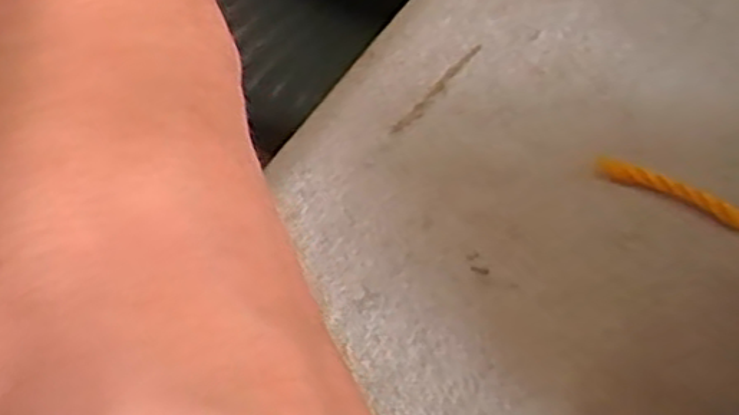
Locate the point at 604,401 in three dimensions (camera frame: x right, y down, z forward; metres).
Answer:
(0.047, 0.039, 0.167)

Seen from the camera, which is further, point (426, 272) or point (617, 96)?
point (617, 96)

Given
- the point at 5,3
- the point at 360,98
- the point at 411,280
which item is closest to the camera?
the point at 5,3

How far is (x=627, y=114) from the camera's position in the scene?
0.223 metres

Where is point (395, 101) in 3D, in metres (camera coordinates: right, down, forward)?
(0.007, -0.028, 0.220)

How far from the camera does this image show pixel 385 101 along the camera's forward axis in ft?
0.723

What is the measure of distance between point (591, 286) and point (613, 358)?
0.018m

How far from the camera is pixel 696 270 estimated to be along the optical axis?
189 mm

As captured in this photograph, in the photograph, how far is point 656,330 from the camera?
0.179 m

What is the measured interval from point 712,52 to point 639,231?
71 mm

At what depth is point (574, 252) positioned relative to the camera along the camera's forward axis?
0.626 ft

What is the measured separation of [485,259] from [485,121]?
0.155ft

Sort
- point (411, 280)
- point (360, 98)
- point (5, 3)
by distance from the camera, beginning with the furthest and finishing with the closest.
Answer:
point (360, 98)
point (411, 280)
point (5, 3)

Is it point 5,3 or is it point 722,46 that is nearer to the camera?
point 5,3

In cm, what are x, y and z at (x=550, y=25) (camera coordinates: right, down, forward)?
(5.2, -5.3, 24.2)

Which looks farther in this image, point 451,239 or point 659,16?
point 659,16

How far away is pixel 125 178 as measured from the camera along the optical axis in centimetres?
10.1

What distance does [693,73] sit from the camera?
0.231 meters

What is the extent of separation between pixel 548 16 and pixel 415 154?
69 mm

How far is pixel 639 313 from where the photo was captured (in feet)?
0.597

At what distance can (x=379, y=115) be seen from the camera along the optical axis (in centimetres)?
21.6

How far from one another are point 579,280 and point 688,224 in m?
0.033
